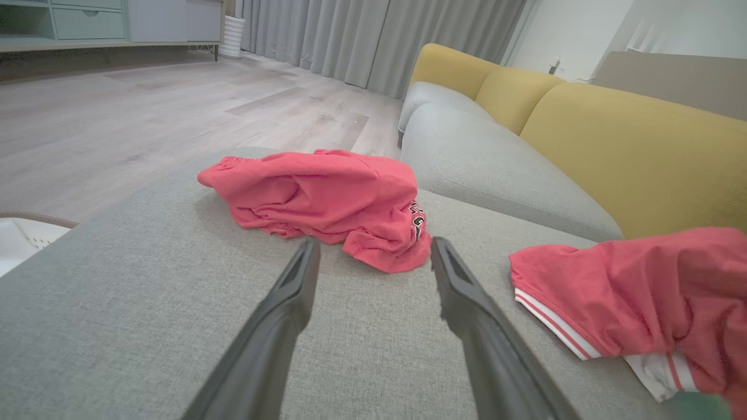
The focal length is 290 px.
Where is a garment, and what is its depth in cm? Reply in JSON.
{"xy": [330, 194], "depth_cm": 25.8}
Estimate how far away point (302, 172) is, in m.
0.243
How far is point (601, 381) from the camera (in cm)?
22.9
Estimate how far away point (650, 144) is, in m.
0.781
